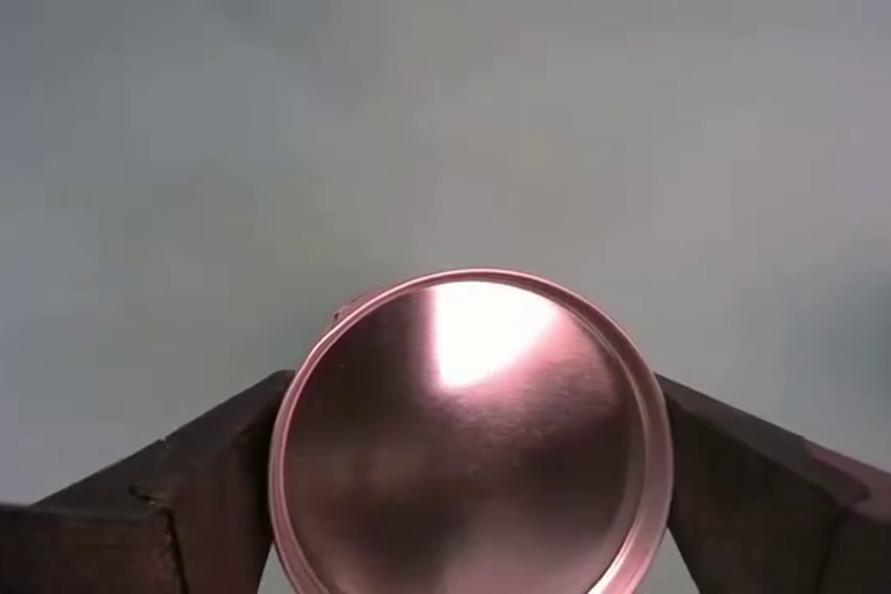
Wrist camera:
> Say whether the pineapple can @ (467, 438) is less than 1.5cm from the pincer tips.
no
